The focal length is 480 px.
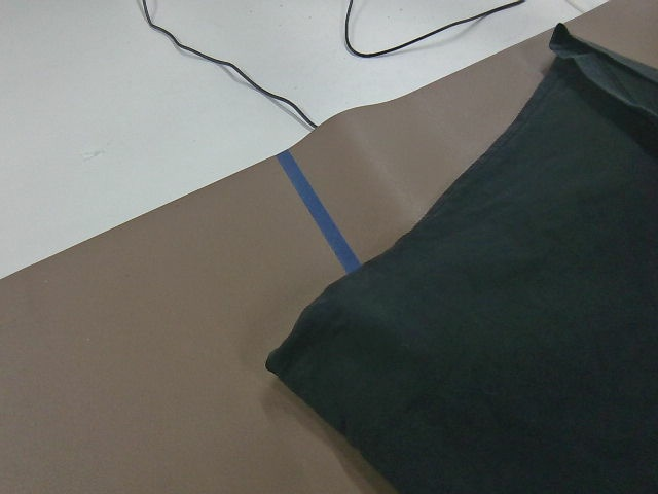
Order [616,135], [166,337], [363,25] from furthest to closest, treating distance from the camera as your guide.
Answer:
[363,25]
[616,135]
[166,337]

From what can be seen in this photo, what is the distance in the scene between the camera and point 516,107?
0.35m

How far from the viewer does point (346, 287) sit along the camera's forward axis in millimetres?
274

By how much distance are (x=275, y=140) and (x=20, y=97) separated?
33.0 centimetres

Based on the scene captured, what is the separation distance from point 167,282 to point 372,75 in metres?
0.35

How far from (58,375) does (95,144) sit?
1.039ft

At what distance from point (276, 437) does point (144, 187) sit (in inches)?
12.67

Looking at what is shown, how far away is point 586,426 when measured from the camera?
0.24 meters

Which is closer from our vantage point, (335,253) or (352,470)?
(352,470)

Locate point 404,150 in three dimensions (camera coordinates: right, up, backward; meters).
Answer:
(0.053, 0.070, -0.339)

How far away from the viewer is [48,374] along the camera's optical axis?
285 millimetres

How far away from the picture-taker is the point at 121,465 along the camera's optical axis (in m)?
0.26

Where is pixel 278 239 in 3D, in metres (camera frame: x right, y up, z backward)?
(-0.034, 0.007, -0.314)

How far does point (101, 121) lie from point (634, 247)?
1.723 feet

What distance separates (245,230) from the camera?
320mm

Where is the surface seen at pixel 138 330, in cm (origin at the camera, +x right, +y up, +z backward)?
(-11.7, -5.0, -29.3)

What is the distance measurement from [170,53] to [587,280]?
0.53 metres

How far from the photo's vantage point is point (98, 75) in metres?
0.58

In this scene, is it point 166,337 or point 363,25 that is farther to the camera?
point 363,25

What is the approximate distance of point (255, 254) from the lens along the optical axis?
0.31 metres

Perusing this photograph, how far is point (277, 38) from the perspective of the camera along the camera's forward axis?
581 millimetres

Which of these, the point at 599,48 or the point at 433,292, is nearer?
the point at 433,292

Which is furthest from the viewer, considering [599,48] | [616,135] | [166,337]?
[599,48]
